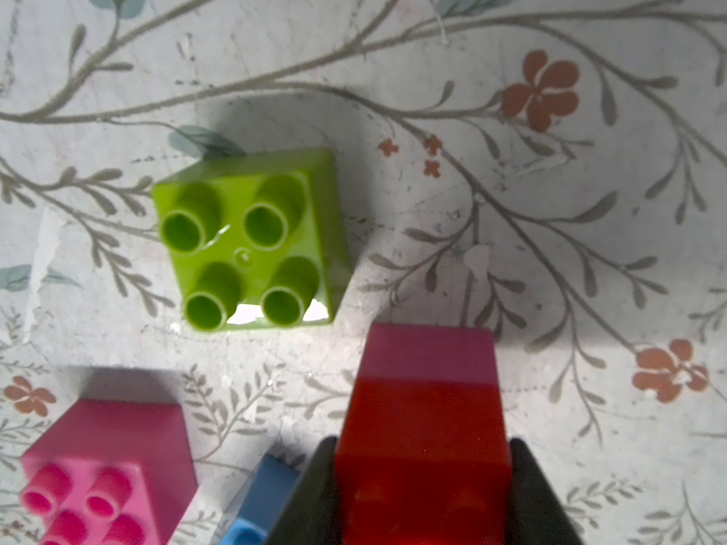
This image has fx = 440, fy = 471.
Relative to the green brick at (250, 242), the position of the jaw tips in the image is lower.
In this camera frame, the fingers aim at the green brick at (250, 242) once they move up.
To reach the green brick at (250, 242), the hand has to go left.
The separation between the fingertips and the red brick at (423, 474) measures 0.7 inches.
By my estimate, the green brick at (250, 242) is 3.3 inches from the camera.
